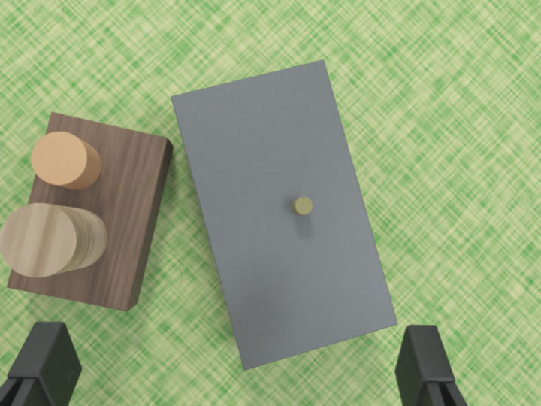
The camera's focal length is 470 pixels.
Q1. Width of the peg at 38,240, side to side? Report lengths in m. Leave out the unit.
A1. 0.027

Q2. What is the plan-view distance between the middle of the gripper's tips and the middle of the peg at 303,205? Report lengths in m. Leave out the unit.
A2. 0.050

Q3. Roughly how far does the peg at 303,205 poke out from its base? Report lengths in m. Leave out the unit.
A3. 0.010

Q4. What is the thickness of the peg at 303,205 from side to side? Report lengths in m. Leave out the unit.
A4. 0.007

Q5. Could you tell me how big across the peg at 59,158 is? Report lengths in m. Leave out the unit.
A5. 0.022

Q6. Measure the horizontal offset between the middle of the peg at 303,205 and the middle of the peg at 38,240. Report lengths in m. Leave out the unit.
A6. 0.100

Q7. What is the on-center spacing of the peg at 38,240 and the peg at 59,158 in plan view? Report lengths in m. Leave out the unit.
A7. 0.033

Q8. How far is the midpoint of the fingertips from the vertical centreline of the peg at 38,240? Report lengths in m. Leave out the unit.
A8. 0.076

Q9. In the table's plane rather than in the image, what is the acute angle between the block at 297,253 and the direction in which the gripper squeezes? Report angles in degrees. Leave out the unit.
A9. 74

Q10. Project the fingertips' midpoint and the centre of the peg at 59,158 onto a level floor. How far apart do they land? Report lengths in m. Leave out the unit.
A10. 0.094

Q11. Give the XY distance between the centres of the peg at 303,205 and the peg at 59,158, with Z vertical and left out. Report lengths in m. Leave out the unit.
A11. 0.102

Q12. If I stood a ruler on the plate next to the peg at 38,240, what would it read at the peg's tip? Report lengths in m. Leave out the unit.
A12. 0.043

